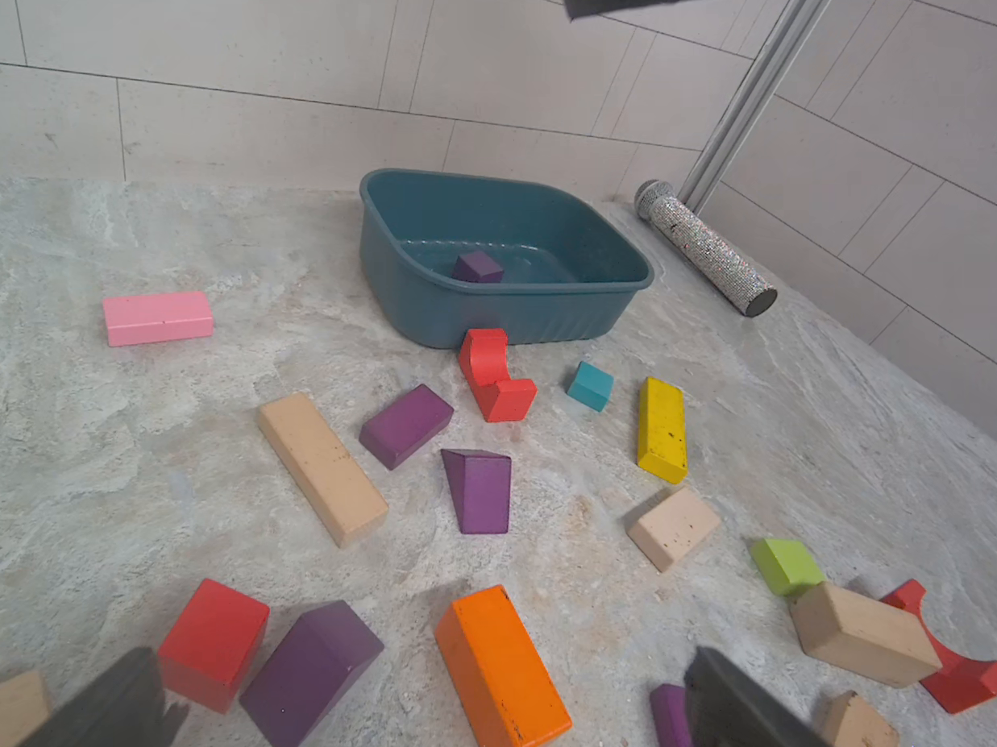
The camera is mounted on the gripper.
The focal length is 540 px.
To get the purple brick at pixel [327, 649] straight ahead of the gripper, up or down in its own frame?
down

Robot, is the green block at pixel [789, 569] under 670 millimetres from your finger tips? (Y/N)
Y

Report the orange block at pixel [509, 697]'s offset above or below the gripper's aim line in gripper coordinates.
129 millimetres down

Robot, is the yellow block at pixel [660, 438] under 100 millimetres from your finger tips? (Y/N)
N

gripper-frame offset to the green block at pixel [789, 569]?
214 millimetres right, 171 millimetres down and 170 millimetres forward

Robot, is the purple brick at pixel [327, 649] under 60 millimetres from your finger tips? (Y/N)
N

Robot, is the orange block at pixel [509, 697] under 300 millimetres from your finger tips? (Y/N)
Y

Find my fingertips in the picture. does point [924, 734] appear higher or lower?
lower

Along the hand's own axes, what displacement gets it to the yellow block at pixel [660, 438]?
159 millimetres right, 138 millimetres down and 247 millimetres forward

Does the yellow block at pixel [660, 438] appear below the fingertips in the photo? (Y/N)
N

